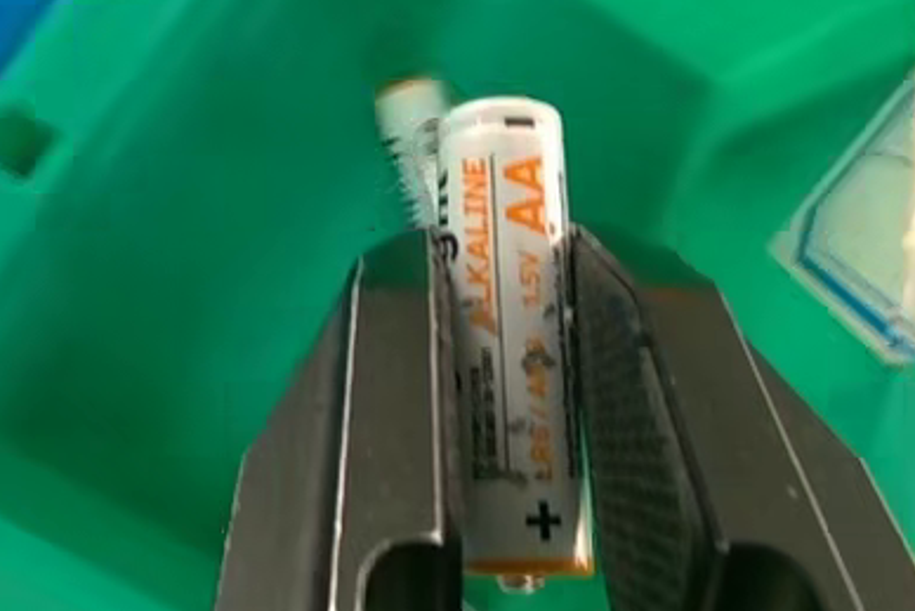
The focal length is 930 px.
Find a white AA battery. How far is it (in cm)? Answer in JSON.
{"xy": [501, 338], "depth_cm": 8.9}
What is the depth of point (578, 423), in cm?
8.9
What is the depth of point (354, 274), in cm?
8.7
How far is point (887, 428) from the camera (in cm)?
12.2
